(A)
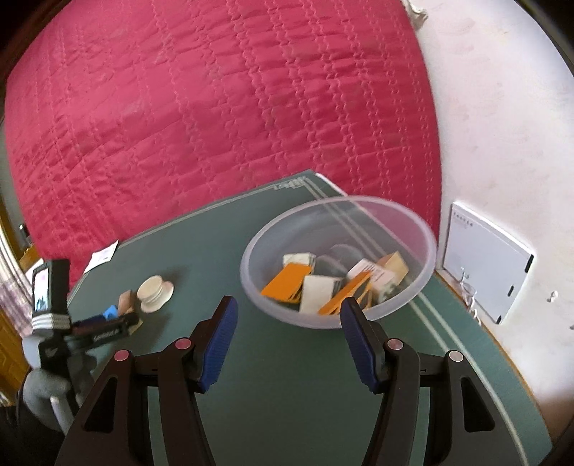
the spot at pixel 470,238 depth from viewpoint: 61.4 centimetres
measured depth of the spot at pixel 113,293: 33.9 centimetres
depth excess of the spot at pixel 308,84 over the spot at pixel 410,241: 22.5 centimetres
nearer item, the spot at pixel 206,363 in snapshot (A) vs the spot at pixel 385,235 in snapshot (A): the spot at pixel 206,363 in snapshot (A)
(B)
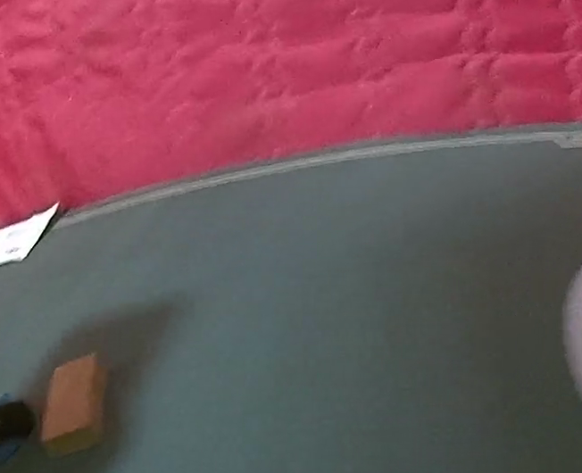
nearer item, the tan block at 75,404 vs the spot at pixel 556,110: the tan block at 75,404
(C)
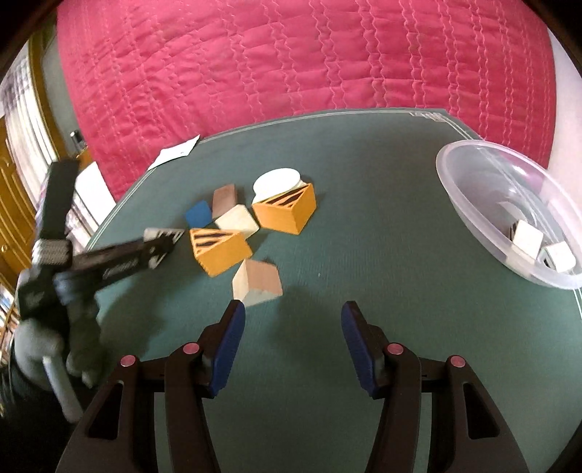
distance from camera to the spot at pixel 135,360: 6.1 centimetres
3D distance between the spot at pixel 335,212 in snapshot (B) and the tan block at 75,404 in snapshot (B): 22.7 centimetres
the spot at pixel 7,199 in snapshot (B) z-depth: 62.6 centimetres
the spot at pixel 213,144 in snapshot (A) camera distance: 51.7 centimetres
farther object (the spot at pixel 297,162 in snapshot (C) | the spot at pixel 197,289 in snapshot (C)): the spot at pixel 297,162 in snapshot (C)
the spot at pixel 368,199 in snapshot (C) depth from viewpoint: 21.4 centimetres
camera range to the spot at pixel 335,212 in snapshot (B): 39.9 centimetres
